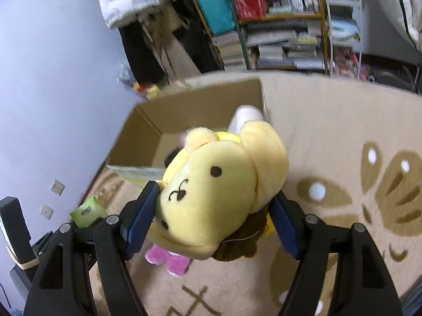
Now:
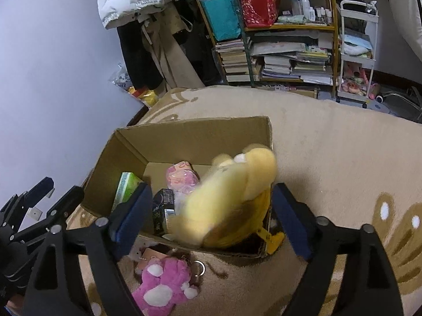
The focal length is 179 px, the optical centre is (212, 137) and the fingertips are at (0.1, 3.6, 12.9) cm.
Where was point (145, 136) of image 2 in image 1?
[160, 108]
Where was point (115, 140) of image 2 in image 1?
[135, 113]
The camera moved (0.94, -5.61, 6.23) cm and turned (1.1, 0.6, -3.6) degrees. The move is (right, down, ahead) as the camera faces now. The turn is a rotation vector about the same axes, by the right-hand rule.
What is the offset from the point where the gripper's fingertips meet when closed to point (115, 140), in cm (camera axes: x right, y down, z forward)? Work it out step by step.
In image 1: (135, 113)
Lens distortion: too large to triangulate
Estimated depth ≈ 26.9 cm
Right of the camera ≈ -16.2 cm
Down from the camera ≈ 0.5 cm
Offset = (right, down, depth) - fingertips = (-16.2, 0.5, 26.9) - (0.1, 3.6, 12.9) = (-16.3, -3.1, 14.0) cm
Between the fingers? no
